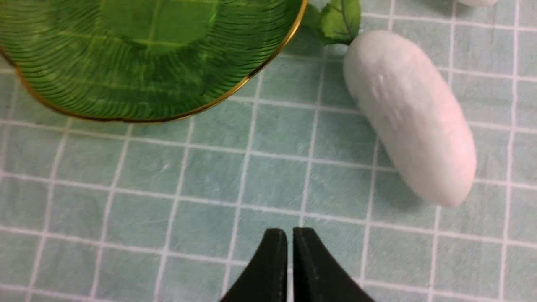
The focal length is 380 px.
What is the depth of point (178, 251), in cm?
28.1
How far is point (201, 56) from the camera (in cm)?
30.8
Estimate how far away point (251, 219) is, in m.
0.284
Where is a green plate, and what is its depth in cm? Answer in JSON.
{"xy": [120, 60], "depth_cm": 31.2}
